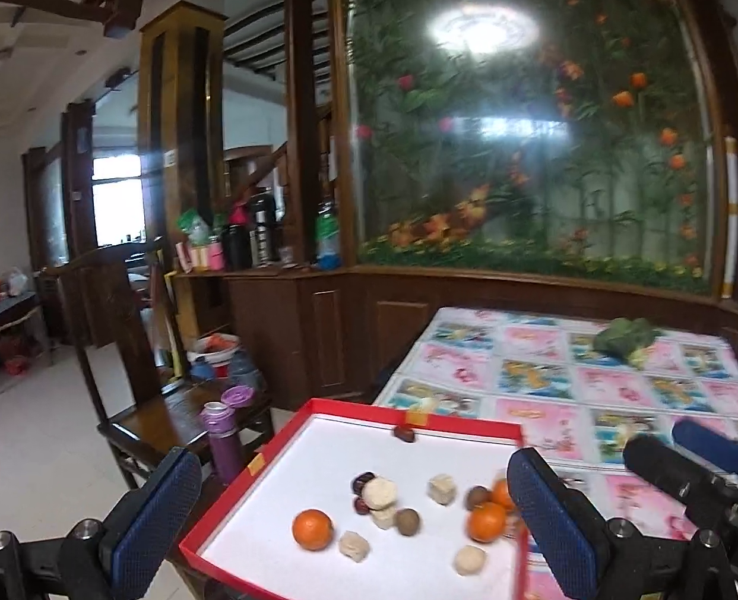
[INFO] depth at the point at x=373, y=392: 0.52 metres
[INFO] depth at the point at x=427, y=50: 1.37 metres
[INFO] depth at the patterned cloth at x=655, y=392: 0.47 metres
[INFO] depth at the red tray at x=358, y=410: 0.43 metres
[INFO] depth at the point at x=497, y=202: 1.47 metres
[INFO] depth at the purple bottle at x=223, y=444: 0.60 metres
